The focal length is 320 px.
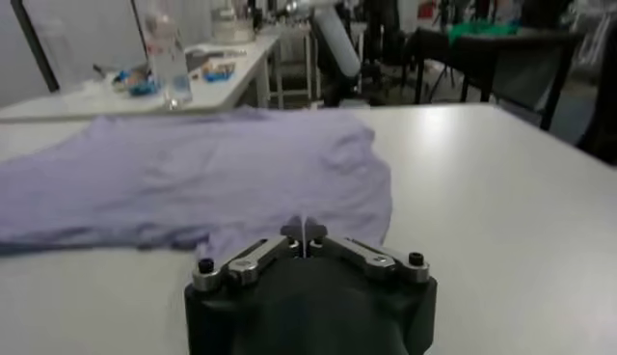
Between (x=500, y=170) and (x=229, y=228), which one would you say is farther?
(x=500, y=170)

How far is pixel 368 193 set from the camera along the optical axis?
15.01 inches

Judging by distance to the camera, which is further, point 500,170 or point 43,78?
point 43,78

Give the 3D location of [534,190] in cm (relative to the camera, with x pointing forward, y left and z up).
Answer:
(37.1, -26.1, -1.1)

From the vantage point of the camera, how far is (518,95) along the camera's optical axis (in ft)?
7.751

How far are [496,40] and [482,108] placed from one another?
1615 millimetres

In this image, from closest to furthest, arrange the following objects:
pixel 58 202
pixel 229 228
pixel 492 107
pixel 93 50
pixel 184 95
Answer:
pixel 229 228
pixel 58 202
pixel 492 107
pixel 184 95
pixel 93 50

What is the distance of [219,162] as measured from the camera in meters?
0.481

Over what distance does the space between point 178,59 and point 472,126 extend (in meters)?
0.659

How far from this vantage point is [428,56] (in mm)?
2735

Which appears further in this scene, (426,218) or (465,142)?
(465,142)

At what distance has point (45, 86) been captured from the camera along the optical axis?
6.121 ft

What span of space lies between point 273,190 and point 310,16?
2011 mm

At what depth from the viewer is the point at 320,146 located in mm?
518

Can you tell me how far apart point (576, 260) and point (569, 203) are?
10.3 cm

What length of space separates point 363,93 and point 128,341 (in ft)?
12.671

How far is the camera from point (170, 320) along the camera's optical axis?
239mm

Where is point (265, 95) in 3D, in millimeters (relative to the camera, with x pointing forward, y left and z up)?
(1952, 283, 525)

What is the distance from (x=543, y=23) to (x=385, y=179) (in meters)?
5.030

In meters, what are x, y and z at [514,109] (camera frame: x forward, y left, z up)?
(3.106, -1.982, 0.701)

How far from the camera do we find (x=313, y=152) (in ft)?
1.627

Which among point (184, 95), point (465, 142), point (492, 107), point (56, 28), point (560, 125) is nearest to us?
point (465, 142)

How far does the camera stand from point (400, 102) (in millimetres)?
3472
